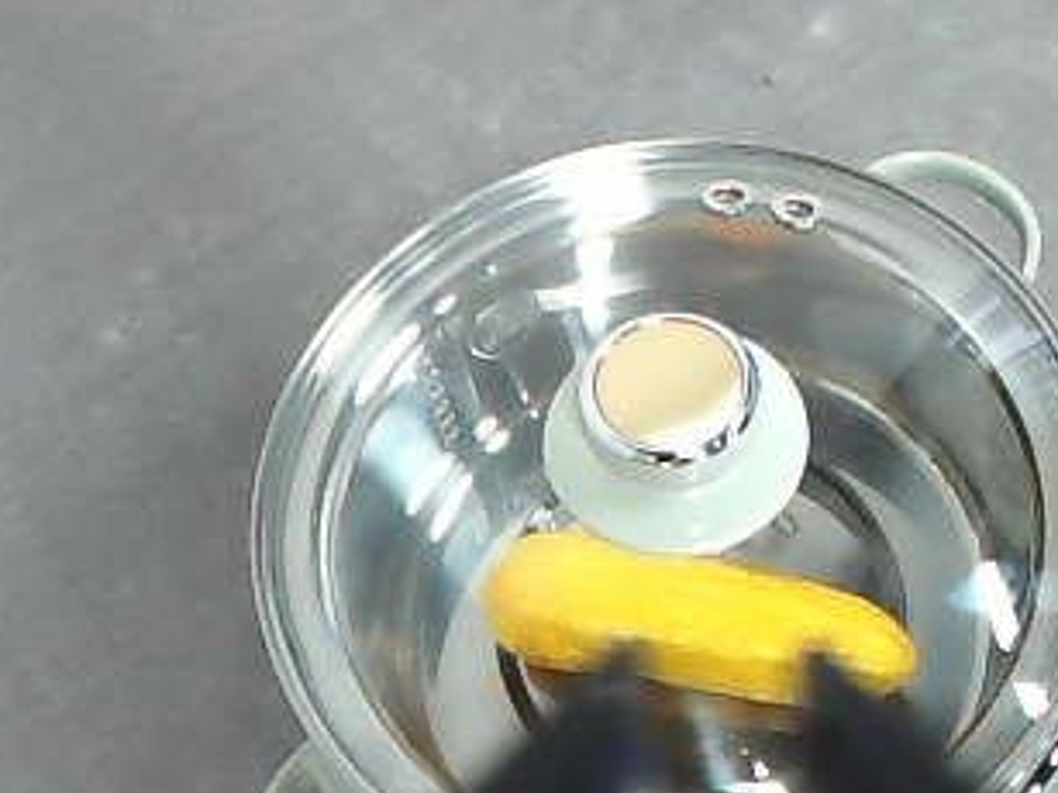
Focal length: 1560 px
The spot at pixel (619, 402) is 194 millimetres above the tabletop.
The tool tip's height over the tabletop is 405 millimetres.
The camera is 533 millimetres above the tabletop.
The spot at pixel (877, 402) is 70 millimetres above the tabletop.
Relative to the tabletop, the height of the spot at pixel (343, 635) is 130 millimetres.
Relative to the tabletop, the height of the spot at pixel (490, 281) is 132 millimetres.
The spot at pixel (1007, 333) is 136 millimetres above the tabletop.
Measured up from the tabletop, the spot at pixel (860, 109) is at 0 millimetres.
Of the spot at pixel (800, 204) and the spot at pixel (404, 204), the spot at pixel (404, 204) is lower.
